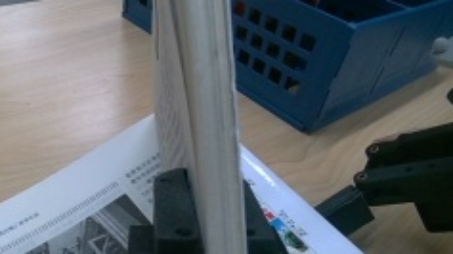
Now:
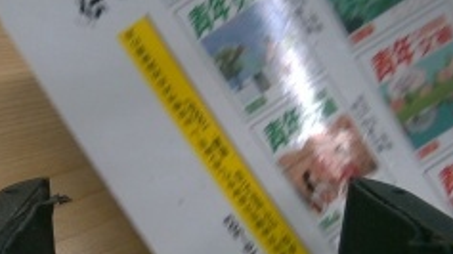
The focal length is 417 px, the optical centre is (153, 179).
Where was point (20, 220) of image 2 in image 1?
on the gripper
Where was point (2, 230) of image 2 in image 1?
on the gripper
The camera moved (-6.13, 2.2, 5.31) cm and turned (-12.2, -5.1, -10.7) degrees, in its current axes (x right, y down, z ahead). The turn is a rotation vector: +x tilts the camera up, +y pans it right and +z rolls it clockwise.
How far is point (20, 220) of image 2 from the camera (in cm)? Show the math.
Same point in image 1: it moves with the camera, so can't triangulate
Depth ≈ 7.9 cm
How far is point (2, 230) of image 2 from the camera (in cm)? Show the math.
Same point in image 1: it moves with the camera, so can't triangulate
Depth ≈ 7.3 cm
